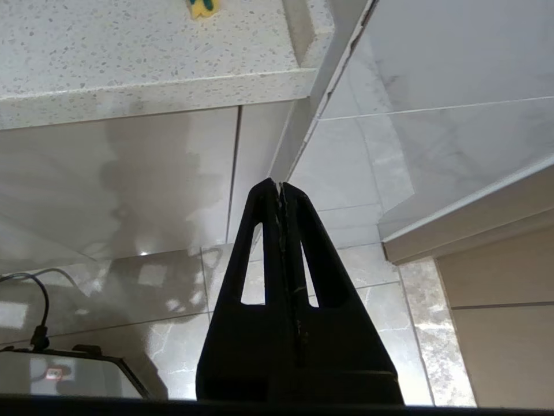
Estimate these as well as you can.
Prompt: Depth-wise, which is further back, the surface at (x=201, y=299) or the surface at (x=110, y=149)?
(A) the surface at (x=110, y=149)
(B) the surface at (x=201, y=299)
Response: (B) the surface at (x=201, y=299)

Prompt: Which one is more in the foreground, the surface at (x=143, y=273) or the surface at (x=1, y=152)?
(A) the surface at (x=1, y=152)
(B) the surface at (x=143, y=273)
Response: (A) the surface at (x=1, y=152)

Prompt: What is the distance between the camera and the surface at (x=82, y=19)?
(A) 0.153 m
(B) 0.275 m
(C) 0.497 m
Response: (B) 0.275 m

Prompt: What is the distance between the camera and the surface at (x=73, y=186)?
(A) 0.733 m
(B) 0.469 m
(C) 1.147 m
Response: (B) 0.469 m

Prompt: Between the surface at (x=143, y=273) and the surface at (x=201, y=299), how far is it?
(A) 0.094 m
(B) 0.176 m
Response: (B) 0.176 m

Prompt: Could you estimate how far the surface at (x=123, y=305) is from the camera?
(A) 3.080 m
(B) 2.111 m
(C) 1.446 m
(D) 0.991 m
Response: (D) 0.991 m

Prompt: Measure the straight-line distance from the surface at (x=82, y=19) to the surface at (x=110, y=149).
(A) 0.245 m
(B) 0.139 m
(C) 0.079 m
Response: (B) 0.139 m

